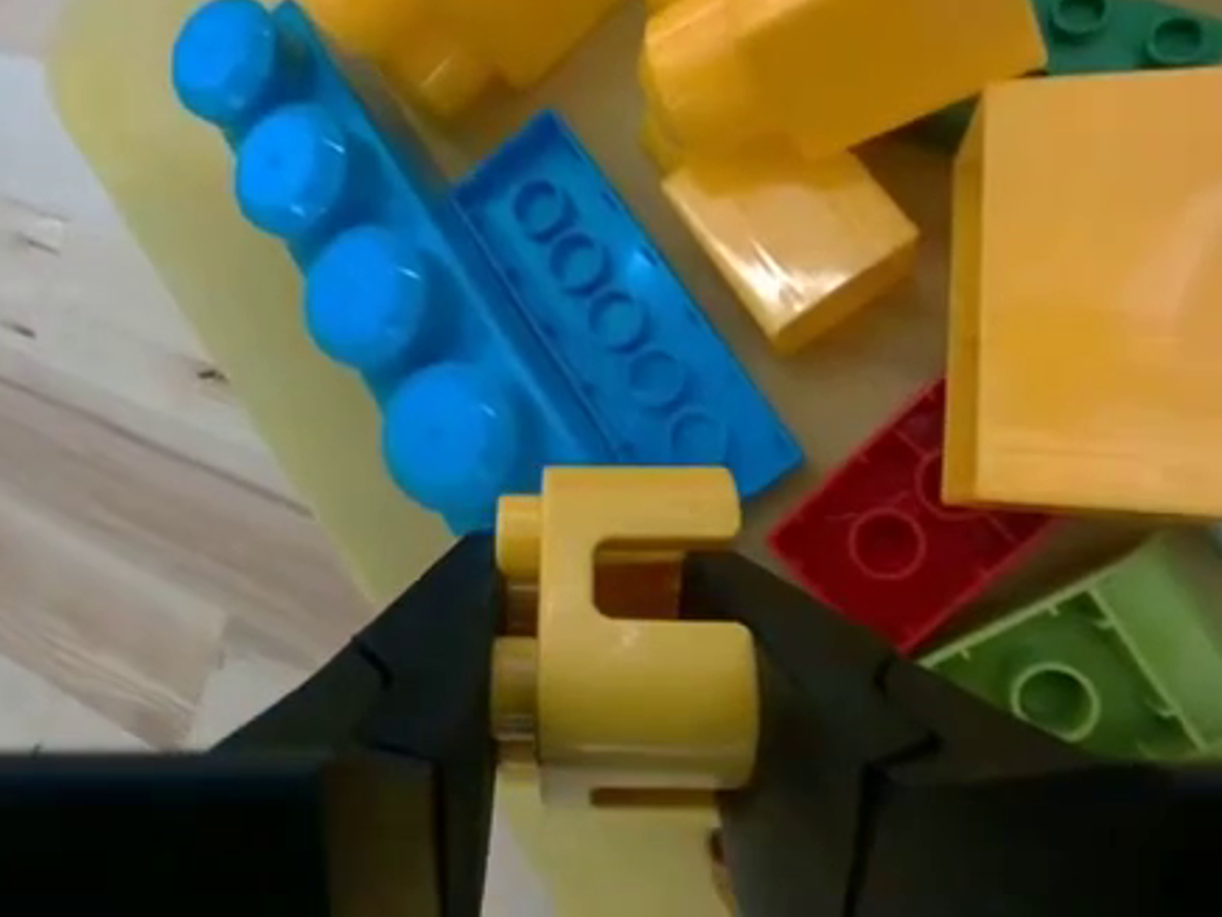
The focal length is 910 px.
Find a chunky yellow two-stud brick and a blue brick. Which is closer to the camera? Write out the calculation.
Chunky yellow two-stud brick: at (1167, 206), depth ≈ 12.6 cm
Blue brick: at (668, 394), depth ≈ 19.1 cm
Compare the depths: 12.6 < 19.1
Closer: chunky yellow two-stud brick
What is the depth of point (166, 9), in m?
0.27
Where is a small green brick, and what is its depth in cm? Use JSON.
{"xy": [1105, 663], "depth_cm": 15.4}
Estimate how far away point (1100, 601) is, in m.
0.15
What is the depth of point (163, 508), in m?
0.26
